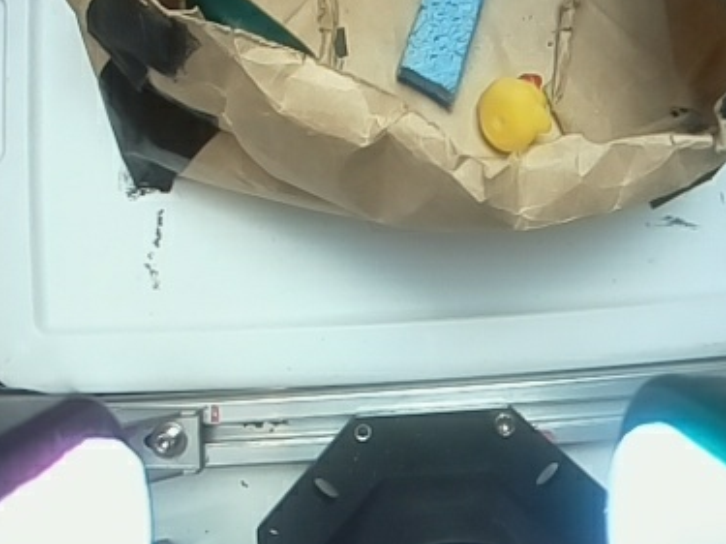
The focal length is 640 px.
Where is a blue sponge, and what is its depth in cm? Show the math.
Position in the image: (432, 66)
Opposite edges: (418, 12), (474, 30)
Size in pixels = sqrt((474 - 418)^2 + (30 - 12)^2) = 59 px
Actual size ≈ 2.6 cm
Distance from the camera = focal length * actual size / size in pixels = 640 * 2.6 / 59 = 28.2 cm
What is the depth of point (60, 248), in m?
0.303
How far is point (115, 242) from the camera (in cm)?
30.3
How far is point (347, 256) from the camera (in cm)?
30.0
